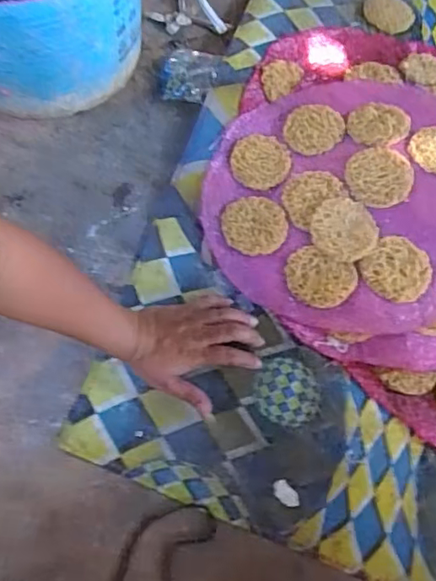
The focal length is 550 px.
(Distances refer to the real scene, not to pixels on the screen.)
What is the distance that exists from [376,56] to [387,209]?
27.5 centimetres

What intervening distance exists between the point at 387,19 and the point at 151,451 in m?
0.689

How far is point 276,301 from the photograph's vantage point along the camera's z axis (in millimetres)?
637

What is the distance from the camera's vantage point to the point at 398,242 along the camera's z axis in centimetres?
65.2

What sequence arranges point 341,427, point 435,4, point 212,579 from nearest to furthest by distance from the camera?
point 212,579, point 341,427, point 435,4

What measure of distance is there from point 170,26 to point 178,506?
637mm

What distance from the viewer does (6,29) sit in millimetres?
545

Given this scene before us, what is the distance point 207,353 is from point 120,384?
0.321 ft

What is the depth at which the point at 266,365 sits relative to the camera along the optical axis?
0.617 meters

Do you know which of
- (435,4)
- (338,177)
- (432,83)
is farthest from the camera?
(435,4)

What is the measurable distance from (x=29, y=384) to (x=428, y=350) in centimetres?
42.6

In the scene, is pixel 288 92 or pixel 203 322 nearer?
pixel 203 322

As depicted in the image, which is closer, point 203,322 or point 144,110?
point 203,322

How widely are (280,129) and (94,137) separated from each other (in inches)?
9.71

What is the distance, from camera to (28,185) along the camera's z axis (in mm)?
664

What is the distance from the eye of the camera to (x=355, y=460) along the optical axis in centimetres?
59.4

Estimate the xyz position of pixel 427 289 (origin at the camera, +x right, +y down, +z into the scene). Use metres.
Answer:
(0.230, -0.005, 0.646)

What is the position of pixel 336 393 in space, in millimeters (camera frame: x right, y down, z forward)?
(121, 102, 616)

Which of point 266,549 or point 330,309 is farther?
point 330,309

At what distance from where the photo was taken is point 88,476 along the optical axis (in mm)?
564

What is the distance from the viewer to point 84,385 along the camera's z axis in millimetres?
590

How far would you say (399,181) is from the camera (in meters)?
0.659

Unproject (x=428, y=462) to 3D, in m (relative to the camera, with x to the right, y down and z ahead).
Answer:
(0.204, 0.163, 0.602)
